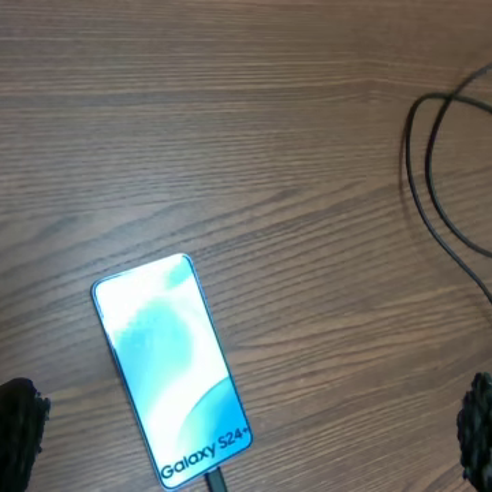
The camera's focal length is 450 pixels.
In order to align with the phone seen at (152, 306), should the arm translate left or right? Hmm, left.
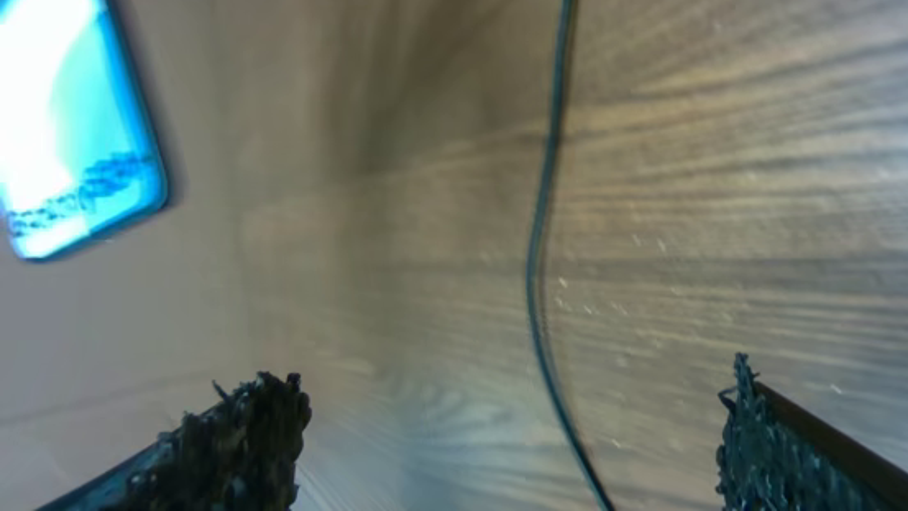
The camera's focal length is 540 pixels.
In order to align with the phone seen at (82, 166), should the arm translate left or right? Hmm, left.
